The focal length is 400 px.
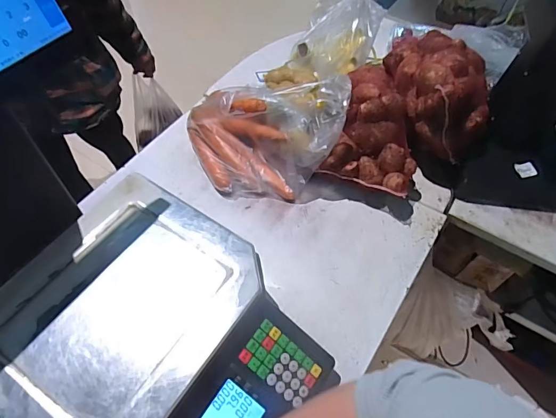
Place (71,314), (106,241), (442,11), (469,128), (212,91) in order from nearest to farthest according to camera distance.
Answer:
1. (71,314)
2. (106,241)
3. (469,128)
4. (212,91)
5. (442,11)

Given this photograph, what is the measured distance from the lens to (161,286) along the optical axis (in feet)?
1.822

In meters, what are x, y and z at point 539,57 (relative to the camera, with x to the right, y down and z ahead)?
(0.451, -0.261, 0.694)

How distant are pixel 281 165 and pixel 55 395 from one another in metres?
0.531

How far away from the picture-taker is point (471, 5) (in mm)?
2321

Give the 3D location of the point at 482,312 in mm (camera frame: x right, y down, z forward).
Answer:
(537, 271, 1055)

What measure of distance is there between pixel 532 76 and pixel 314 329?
23.27 inches

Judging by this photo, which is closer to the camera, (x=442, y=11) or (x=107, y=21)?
(x=107, y=21)

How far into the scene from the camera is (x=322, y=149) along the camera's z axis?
742 millimetres

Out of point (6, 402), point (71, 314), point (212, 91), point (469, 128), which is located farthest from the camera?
point (212, 91)

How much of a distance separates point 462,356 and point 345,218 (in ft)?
2.525

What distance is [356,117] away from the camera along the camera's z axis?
78.7 centimetres

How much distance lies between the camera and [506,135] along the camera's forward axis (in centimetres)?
79.4

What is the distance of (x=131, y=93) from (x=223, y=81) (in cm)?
45.0

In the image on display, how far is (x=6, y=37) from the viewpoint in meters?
0.388

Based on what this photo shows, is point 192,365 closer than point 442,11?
Yes

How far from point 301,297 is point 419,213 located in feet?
0.974

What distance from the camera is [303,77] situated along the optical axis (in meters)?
0.820

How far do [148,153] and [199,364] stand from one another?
21.05 inches

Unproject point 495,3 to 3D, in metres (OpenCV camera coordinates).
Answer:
(1.200, -1.136, 2.226)

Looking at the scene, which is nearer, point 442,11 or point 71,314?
point 71,314

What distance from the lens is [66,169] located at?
1.264 meters

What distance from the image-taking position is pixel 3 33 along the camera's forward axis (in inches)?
15.16
